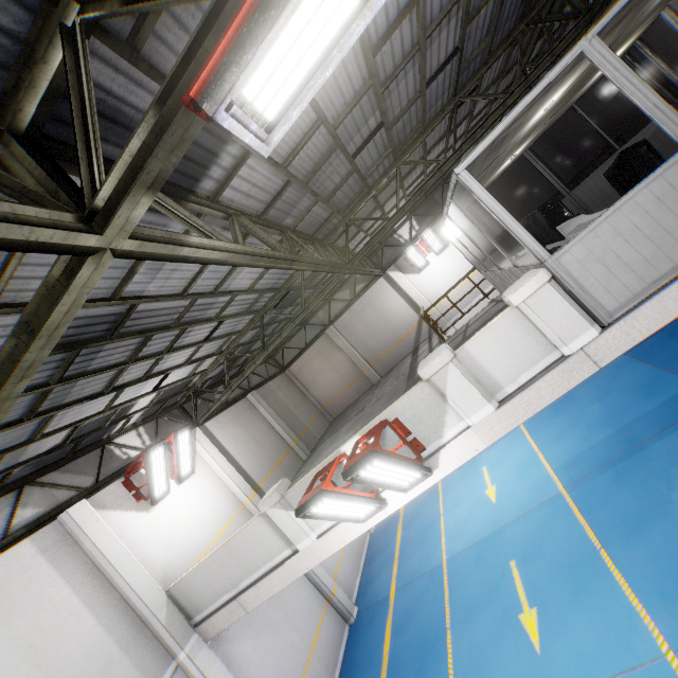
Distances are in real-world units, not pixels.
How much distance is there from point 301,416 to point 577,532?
12.0 metres

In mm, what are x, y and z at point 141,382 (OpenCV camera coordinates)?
(-4731, 1053, 8117)

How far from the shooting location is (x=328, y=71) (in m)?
2.03

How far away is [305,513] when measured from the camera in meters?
4.95

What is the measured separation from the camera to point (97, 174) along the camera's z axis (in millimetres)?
2297

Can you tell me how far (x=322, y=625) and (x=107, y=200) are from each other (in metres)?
12.3

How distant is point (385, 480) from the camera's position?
518cm

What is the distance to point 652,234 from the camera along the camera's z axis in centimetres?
433

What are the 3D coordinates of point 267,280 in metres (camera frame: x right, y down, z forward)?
(-1.88, -1.55, 8.91)

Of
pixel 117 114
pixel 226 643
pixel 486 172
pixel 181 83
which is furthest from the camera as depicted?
pixel 226 643

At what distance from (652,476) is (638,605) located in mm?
2794

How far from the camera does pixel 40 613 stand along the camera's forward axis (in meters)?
6.22

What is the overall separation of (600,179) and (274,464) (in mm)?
13978

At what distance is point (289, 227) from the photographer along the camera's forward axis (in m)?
7.31

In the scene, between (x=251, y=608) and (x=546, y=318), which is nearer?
(x=546, y=318)

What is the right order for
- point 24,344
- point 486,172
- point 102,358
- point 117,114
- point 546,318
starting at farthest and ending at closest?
point 486,172
point 102,358
point 546,318
point 117,114
point 24,344

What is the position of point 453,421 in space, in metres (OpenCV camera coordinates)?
(1.82, 1.30, 5.36)

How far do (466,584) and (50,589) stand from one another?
9150mm

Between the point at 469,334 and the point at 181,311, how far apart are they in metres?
8.16

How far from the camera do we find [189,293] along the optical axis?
20.7 feet

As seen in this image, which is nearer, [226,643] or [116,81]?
[116,81]

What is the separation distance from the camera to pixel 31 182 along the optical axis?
232 centimetres
